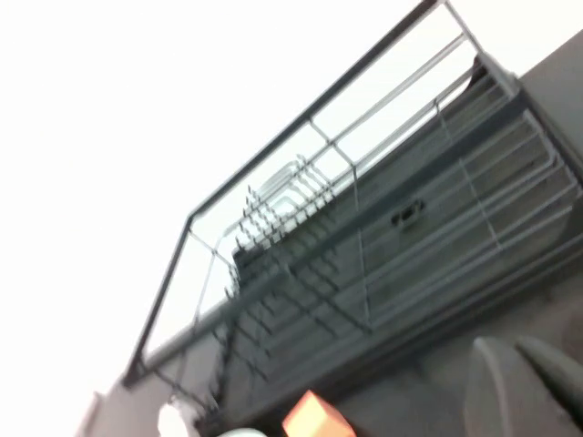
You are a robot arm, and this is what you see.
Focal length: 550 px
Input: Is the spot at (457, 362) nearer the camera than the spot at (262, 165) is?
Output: yes
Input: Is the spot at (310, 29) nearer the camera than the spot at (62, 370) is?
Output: yes
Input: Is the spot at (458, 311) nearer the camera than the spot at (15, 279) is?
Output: yes
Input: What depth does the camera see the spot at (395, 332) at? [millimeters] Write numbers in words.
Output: four hundred seventy millimetres
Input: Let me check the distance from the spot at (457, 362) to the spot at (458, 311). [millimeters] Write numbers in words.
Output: forty-two millimetres
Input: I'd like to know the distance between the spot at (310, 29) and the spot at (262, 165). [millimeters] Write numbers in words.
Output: one hundred eighty-one millimetres
